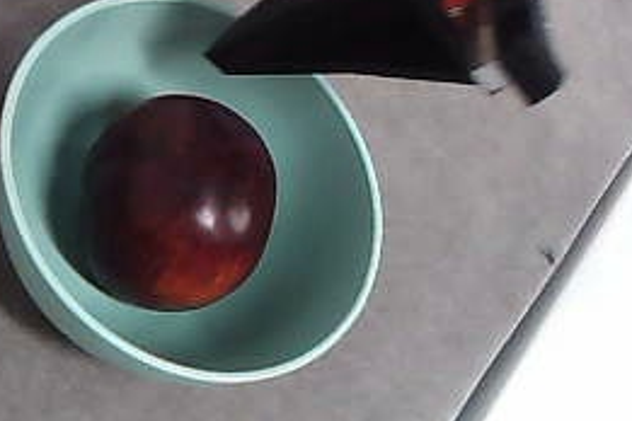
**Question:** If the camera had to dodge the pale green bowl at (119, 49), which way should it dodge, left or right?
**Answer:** right

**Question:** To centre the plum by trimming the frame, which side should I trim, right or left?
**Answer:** right

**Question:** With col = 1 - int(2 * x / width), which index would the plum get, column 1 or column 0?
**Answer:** column 1

